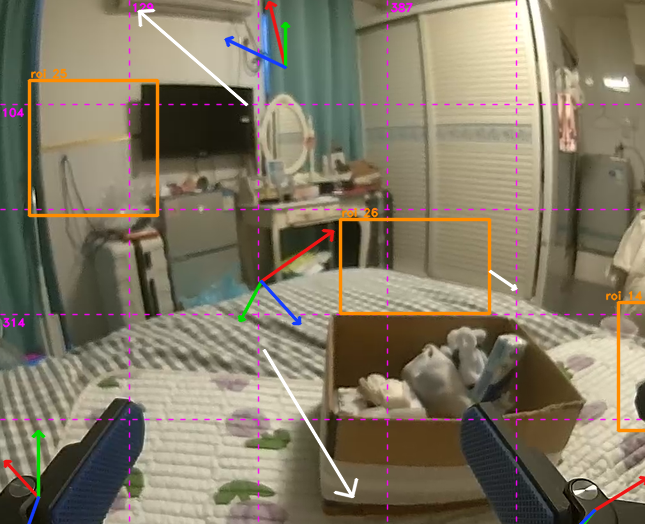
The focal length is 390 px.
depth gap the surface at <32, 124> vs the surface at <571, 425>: 127.1 centimeters
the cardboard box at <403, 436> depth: 25.3 centimeters
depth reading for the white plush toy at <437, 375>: 37.2 centimeters
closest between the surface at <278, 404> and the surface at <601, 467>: the surface at <601, 467>
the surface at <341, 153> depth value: 285.3 centimeters
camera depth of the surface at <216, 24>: 212.1 centimeters
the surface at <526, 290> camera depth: 225.3 centimeters
